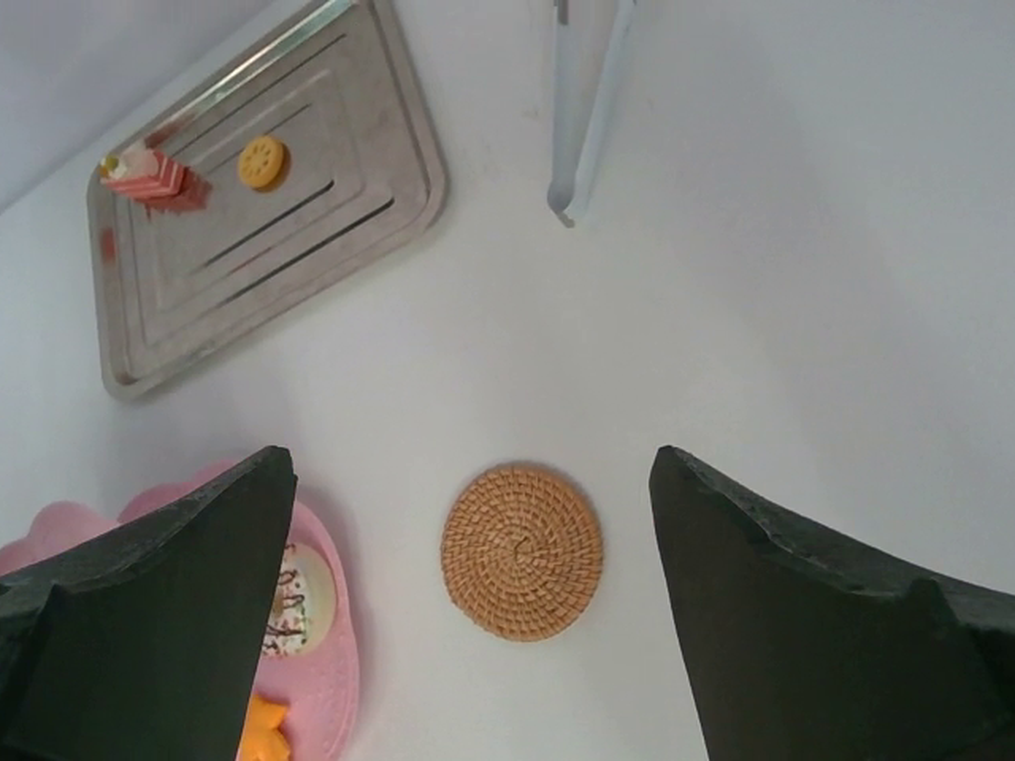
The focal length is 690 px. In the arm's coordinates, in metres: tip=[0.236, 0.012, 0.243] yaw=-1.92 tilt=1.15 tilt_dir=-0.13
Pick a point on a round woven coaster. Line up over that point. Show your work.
Round woven coaster: at (522, 555)
Spot straight below the gripper: (673, 497)
Error right in the picture ≈ -0.085 m
Error up in the picture ≈ -0.031 m
Picture right, in the arm's axes = (cos(yaw), sin(yaw)) = (cos(-1.92), sin(-1.92)) = (-0.342, -0.940)
Picture up, in the arm's axes = (-sin(yaw), cos(yaw)) = (0.940, -0.342)
Move = error right × picture right + error up × picture up = -0.085 × (-0.342, -0.940) + (-0.031) × (0.940, -0.342) = (0.000, 0.091) m
New position = tip + move = (0.236, 0.012) + (0.000, 0.091) = (0.236, 0.103) m
Length of the move = √(0.000² + 0.091²) = 0.091 m
Lined up before moving (within 0.02 m)? 0.091 ≥ 0.02, so no
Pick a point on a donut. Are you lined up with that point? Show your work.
Donut: at (303, 593)
Spot straight below the gripper: (673, 497)
Error right in the picture ≈ -0.212 m
Error up in the picture ≈ -0.055 m
Picture right, in the arm's axes = (cos(yaw), sin(yaw)) = (cos(-1.92), sin(-1.92)) = (-0.342, -0.940)
Picture up, in the arm's axes = (-sin(yaw), cos(yaw)) = (0.940, -0.342)
Move = error right × picture right + error up × picture up = -0.212 × (-0.342, -0.940) + (-0.055) × (0.940, -0.342) = (0.021, 0.218) m
New position = tip + move = (0.236, 0.012) + (0.021, 0.218) = (0.257, 0.230) m
Length of the move = √(0.021² + 0.218²) = 0.219 m
Lined up (within 0.02 m)? 0.219 ≥ 0.02, so no
